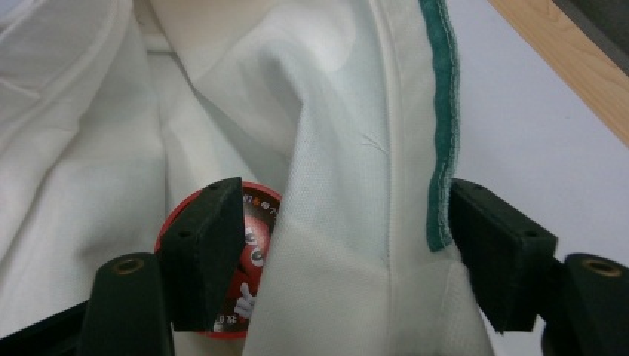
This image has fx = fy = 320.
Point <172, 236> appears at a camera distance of 7 centimetres.
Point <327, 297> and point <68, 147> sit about 17 centimetres from each other.
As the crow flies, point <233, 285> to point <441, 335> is 8 centimetres.
